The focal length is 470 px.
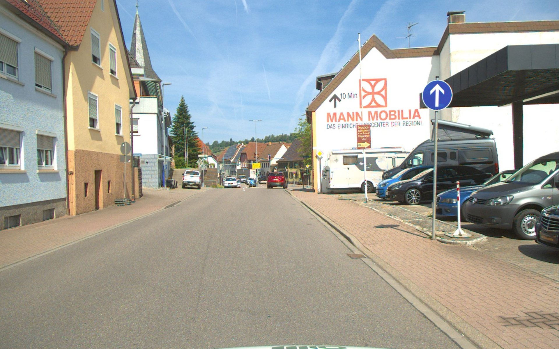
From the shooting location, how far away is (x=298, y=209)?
19585 millimetres

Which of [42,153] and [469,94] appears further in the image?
[469,94]

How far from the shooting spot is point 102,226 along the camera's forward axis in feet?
48.9

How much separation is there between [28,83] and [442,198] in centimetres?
1303

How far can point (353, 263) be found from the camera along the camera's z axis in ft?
27.2

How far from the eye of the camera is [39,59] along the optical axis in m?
15.8

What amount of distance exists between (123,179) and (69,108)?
21.1 feet

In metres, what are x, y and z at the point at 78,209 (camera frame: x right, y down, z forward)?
(-7.82, 1.37, 17.87)

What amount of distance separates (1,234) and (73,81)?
7636 mm

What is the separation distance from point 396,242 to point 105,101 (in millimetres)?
16375

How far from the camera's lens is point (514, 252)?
8605 mm

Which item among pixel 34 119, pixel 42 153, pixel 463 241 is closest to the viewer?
pixel 463 241

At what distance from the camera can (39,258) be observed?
31.0ft

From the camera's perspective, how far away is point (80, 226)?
582 inches

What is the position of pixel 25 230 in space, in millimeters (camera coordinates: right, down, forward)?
(-7613, 1644, 13852)

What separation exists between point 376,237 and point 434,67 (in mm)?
25440

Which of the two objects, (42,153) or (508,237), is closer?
(508,237)

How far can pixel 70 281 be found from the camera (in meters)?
7.05

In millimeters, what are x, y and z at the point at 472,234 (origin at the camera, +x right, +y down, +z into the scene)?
(4032, 1282, 10064)

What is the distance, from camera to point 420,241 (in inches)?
391

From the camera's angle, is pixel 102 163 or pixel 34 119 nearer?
pixel 34 119

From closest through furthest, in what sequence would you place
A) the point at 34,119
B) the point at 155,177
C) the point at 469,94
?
the point at 34,119 → the point at 469,94 → the point at 155,177

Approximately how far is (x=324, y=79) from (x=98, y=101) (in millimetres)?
19155
